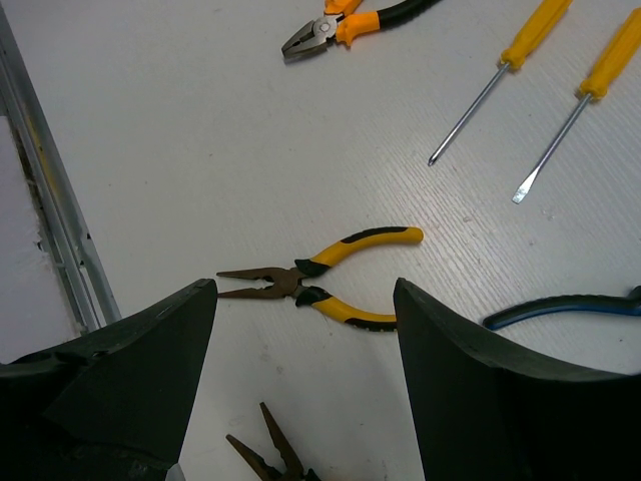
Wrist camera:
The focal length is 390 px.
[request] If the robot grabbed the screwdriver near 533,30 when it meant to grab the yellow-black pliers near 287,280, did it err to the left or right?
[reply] Right
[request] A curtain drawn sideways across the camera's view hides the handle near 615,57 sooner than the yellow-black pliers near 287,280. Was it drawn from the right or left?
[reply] Right
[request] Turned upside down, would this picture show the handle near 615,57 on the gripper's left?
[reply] Yes
